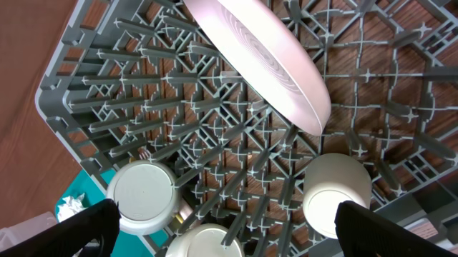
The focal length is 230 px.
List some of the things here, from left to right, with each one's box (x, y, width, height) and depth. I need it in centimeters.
clear plastic container: [0, 212, 58, 40], 52.1 cm
gray plastic dish rack: [36, 0, 422, 256], 36.4 cm
teal cloth: [55, 170, 112, 87], 52.0 cm
crumpled white tissue: [57, 193, 29, 29], 50.8 cm
white cup: [106, 161, 76, 74], 33.6 cm
white cup: [303, 153, 68, 86], 23.0 cm

